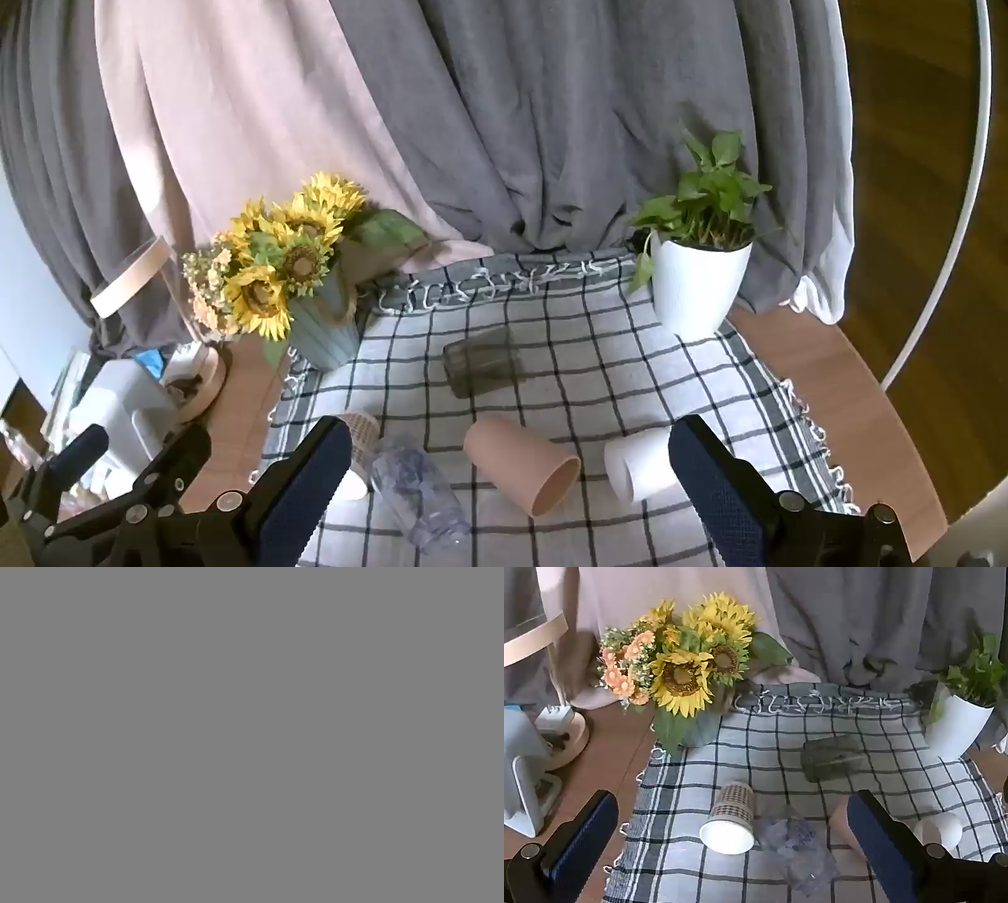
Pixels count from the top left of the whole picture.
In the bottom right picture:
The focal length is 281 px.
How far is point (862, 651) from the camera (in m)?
0.562
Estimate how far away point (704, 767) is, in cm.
50.7
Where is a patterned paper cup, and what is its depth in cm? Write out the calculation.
Position in the image: (731, 817)
Opposite edges: (707, 818), (753, 817)
Apparent size = √((753 - 707)² + (818 - 817)²) = 46 px
Physical size ≈ 6.1 cm
Distance from the camera = focal length · physical size / apparent size = 281 · 6.1 / 46 = 37.3 cm
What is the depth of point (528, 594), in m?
0.537
